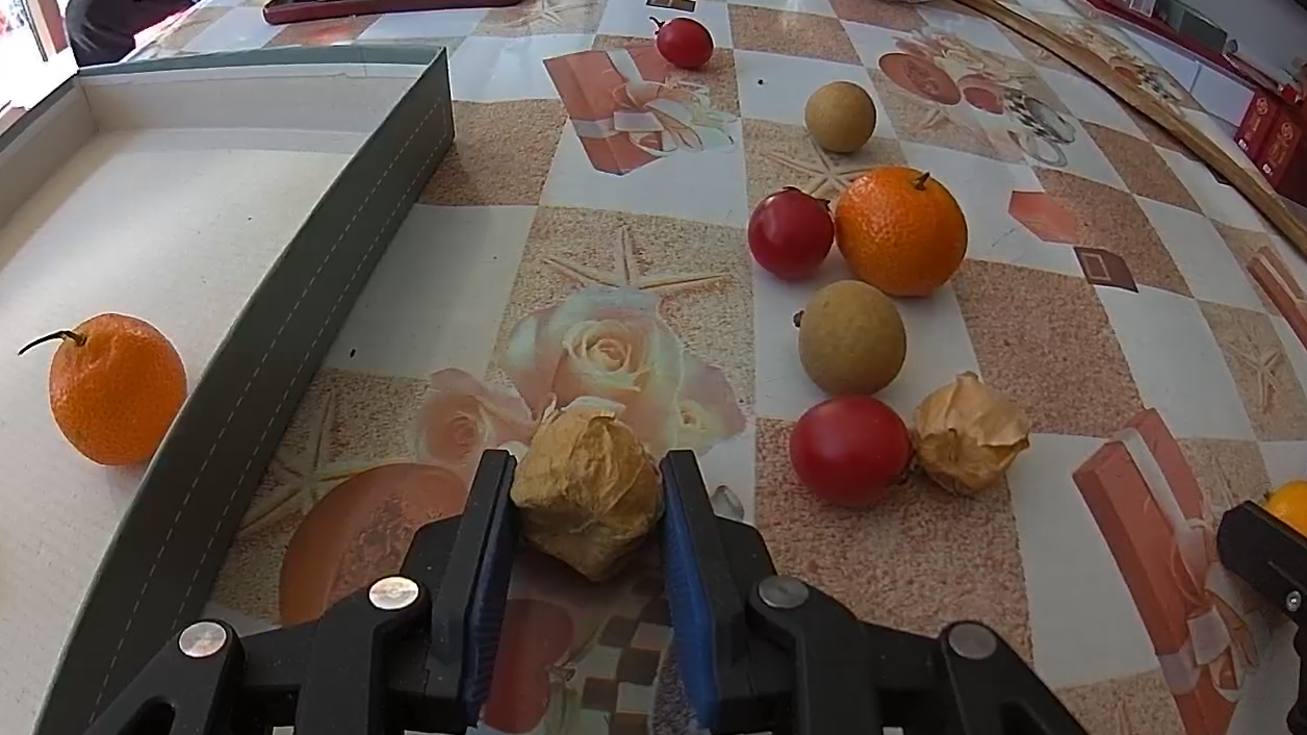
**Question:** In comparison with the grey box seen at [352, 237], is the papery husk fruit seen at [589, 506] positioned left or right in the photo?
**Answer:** Right.

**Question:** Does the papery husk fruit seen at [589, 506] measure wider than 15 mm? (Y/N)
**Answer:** Y.

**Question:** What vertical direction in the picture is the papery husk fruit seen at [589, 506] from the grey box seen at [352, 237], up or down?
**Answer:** Down.

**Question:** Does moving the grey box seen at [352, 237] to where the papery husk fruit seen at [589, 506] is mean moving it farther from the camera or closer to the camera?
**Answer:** Closer.

